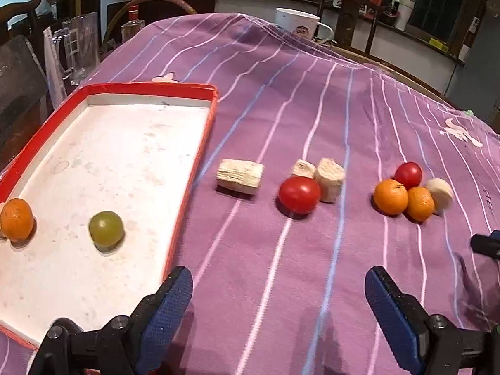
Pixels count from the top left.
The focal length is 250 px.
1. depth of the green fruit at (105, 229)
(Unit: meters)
0.14 m
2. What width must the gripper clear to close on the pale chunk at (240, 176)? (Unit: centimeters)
4 cm
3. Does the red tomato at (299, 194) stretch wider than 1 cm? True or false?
true
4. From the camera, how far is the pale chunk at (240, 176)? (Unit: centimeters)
20 cm
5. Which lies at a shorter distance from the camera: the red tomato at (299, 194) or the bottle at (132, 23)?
the red tomato
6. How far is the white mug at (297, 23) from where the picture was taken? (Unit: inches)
18 in
